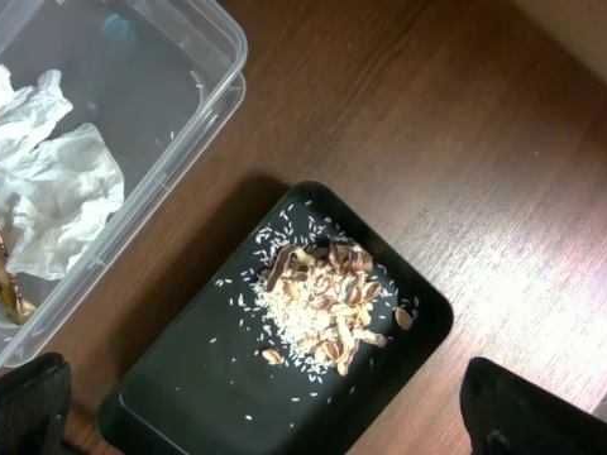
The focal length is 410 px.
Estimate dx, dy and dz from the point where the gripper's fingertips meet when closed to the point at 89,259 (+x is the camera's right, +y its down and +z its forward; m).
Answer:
(-0.144, -0.011, 0.185)

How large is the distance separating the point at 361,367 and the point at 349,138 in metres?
0.212

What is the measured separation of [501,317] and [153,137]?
372 millimetres

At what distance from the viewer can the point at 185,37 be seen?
0.342 metres

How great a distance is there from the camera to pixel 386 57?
38.5cm

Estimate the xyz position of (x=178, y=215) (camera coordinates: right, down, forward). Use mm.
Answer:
(-110, -11, 353)

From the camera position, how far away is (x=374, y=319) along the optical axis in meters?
0.388

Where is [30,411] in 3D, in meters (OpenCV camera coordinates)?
(-0.053, 0.036, 0.075)

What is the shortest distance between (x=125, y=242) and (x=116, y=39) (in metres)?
0.174

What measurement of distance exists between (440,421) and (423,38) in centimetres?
36.7

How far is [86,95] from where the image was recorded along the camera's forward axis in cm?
33.3

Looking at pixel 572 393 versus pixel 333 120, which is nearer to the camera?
pixel 333 120

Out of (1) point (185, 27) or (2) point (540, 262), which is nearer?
(1) point (185, 27)

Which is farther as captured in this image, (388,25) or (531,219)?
(531,219)

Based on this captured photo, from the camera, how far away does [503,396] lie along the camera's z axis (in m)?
0.082

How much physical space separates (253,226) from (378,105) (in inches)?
6.33

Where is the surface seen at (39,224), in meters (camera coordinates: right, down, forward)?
(-0.201, -0.002, 0.293)

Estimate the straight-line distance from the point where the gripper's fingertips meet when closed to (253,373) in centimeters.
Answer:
29.6

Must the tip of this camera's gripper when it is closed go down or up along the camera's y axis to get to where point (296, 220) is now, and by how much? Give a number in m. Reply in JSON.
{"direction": "up", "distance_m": 0.041}

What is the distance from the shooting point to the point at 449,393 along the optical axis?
41.5 cm

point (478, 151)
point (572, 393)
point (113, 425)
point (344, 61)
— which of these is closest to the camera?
point (113, 425)

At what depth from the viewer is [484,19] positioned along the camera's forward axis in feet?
1.325

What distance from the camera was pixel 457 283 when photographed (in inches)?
16.16

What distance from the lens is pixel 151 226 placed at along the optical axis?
1.144 feet

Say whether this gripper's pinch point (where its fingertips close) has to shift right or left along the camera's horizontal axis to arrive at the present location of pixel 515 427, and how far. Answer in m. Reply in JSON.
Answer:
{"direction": "right", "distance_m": 0.048}

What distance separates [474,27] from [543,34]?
71 mm

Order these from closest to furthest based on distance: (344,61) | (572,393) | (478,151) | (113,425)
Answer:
(113,425)
(344,61)
(478,151)
(572,393)
